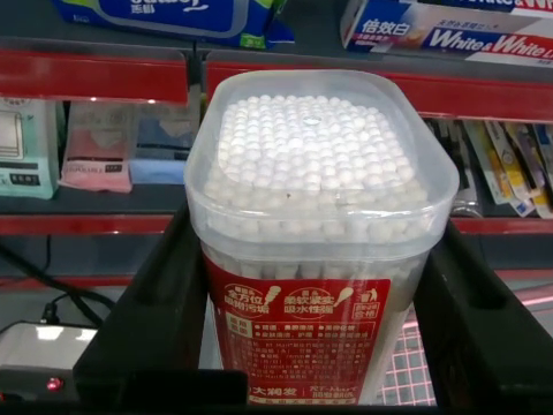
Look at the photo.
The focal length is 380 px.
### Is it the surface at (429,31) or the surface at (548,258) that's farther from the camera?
The surface at (548,258).

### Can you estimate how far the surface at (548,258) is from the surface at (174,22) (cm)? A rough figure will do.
~129 centimetres.

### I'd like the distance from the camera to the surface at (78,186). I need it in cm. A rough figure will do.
~67 centimetres.

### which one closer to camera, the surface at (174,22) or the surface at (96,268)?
The surface at (174,22).

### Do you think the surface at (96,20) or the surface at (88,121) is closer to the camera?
The surface at (96,20).

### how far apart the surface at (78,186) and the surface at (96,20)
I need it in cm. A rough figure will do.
~45 centimetres.

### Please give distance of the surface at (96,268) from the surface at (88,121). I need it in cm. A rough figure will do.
~51 centimetres.

